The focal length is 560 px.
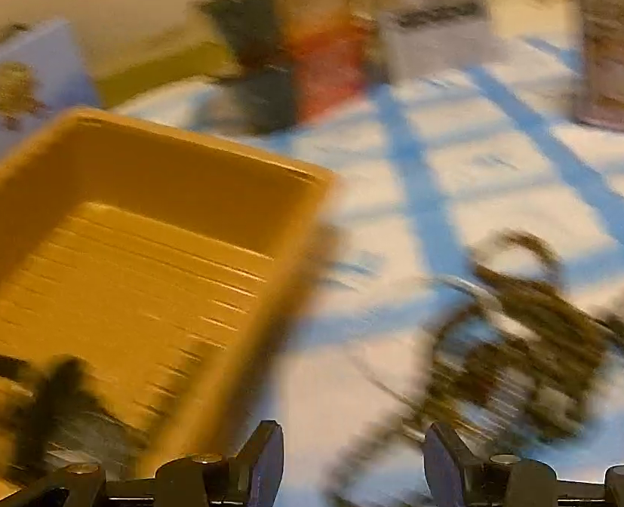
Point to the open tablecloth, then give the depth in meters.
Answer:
(619, 245), 0.302 meters

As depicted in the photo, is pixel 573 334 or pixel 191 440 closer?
pixel 191 440

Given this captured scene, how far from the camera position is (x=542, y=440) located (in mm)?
211

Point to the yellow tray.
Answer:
[113,260]

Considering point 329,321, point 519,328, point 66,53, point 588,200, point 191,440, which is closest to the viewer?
point 191,440

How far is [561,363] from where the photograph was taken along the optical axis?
231 mm

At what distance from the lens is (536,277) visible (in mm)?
300

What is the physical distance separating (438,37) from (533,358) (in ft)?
1.594

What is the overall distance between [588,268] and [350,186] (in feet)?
0.697

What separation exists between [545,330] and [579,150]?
224 mm

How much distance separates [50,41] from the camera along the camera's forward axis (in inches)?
16.94

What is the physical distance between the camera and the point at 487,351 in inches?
10.09

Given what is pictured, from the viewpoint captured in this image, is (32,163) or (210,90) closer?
(32,163)

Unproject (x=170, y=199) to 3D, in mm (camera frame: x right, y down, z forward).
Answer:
(-101, -39, 396)

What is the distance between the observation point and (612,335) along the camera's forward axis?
242 millimetres

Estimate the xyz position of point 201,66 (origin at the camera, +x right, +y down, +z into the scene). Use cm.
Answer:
(-18.7, -31.4, 89.4)

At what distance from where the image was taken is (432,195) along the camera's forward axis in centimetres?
40.6

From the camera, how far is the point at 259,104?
604 mm

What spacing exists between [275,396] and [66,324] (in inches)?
5.75
